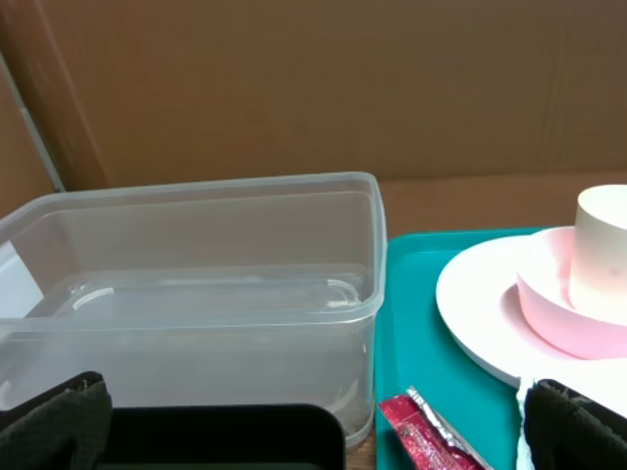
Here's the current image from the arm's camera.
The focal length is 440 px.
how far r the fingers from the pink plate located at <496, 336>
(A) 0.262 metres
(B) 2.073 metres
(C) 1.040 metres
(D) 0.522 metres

A

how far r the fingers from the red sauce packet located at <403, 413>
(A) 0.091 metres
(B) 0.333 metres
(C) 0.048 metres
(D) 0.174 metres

D

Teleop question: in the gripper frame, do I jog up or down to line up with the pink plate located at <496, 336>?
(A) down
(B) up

A

